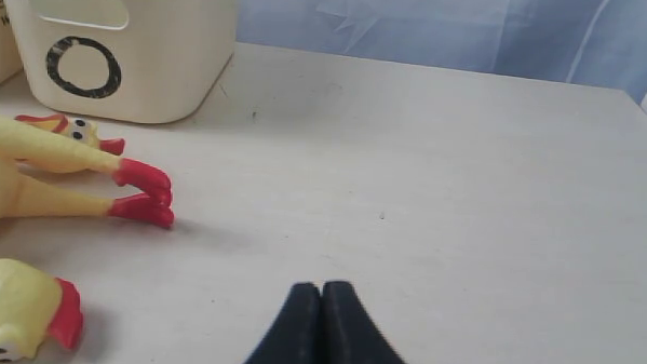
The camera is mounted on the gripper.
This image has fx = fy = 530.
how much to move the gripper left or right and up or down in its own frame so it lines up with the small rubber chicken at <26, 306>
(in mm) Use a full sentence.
The alignment correction needed for the small rubber chicken at <26, 306> in the gripper frame is 150 millimetres to the left and 87 millimetres down.
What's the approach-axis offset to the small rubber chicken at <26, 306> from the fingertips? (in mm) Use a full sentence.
Measured along the approach axis, the fingertips are short of the small rubber chicken at <26, 306> by 137 millimetres.
